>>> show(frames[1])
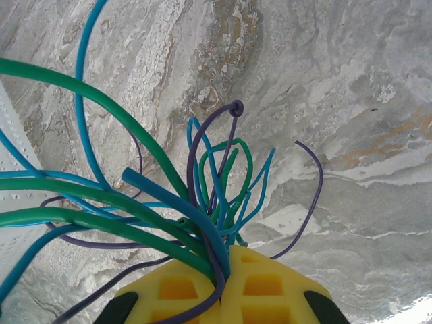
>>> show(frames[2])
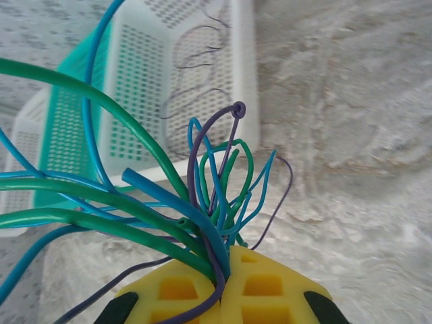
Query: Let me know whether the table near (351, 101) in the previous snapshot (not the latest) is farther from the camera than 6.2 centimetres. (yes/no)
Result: Yes.
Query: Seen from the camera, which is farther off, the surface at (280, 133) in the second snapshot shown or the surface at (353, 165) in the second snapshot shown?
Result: The surface at (280, 133) in the second snapshot shown.
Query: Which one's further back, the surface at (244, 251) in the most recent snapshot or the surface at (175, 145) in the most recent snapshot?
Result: The surface at (175, 145) in the most recent snapshot.
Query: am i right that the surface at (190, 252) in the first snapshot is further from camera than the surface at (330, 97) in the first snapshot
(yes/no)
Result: No.
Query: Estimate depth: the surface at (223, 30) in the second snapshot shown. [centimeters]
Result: Approximately 42.9 centimetres.
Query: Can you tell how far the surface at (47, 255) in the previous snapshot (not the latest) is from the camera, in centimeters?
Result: Approximately 32.1 centimetres.
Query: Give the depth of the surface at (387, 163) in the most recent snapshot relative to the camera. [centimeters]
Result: Approximately 25.5 centimetres.
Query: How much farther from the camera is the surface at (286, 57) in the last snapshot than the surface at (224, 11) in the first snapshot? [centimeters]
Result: 17.2 centimetres.
